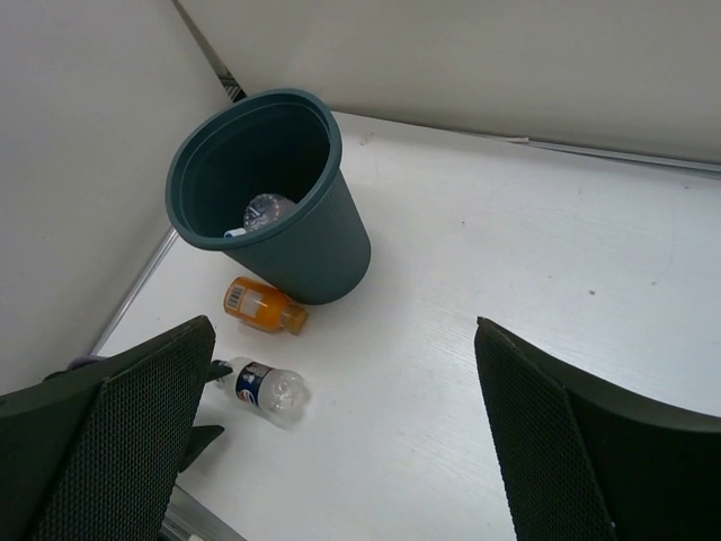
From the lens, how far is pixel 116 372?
0.095 meters

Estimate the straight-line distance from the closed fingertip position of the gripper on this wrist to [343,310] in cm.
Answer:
52.7

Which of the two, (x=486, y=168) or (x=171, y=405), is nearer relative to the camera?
(x=171, y=405)

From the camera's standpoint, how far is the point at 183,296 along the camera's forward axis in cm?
78.4

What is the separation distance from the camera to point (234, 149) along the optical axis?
2.011ft

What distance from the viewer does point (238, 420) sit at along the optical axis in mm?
645

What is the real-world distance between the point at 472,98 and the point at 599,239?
29.3 cm

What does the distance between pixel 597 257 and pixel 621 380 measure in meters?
0.167

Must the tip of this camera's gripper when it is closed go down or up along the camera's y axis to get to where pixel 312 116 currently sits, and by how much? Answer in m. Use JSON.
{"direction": "up", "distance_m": 0.219}

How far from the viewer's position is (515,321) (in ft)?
1.932

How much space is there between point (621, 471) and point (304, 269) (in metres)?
0.523

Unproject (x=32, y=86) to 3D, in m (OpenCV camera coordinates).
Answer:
(-0.484, -0.281, 0.642)

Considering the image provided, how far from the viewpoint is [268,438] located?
2.029ft

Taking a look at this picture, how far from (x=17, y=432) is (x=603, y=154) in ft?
2.481

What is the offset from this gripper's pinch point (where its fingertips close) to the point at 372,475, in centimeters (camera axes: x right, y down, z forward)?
(2.1, 23.3, 40.6)

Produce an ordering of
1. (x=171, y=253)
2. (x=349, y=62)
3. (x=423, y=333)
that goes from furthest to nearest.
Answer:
(x=171, y=253) → (x=349, y=62) → (x=423, y=333)

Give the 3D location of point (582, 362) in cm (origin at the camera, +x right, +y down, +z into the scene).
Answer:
(27.5, 10.5, 54.2)

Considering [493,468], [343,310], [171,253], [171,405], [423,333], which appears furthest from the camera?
[171,253]

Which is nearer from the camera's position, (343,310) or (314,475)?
(314,475)

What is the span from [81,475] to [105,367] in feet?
0.080

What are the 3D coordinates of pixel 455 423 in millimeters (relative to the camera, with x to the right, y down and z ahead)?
(119, 183, 554)

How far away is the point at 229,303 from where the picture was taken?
2.164 ft

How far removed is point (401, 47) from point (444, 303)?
0.394 meters

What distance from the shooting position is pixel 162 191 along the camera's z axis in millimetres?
898

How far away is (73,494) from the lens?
0.260 ft

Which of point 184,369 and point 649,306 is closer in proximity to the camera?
point 184,369

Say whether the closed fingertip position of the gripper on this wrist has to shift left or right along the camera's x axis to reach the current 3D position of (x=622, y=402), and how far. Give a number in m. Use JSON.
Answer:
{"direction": "right", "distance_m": 0.054}
